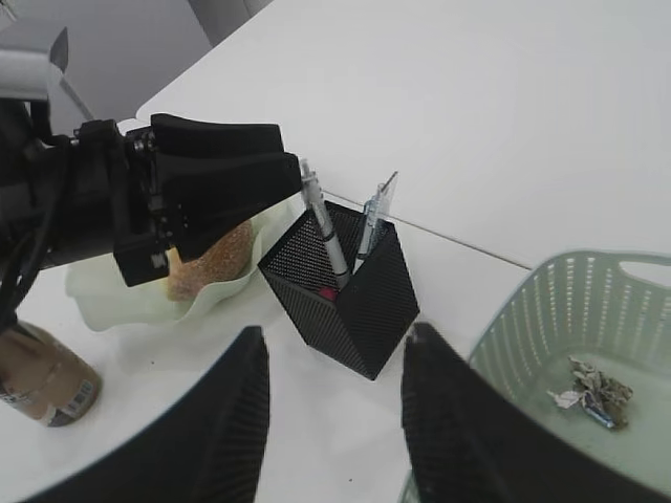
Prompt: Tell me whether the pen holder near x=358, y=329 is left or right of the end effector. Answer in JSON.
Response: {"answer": "right"}

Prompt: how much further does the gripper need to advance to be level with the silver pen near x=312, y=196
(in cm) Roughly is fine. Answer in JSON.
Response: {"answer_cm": 25}

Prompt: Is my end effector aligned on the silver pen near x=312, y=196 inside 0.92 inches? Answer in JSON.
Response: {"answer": false}

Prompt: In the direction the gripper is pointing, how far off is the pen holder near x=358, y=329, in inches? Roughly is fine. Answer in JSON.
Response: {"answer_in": 7}

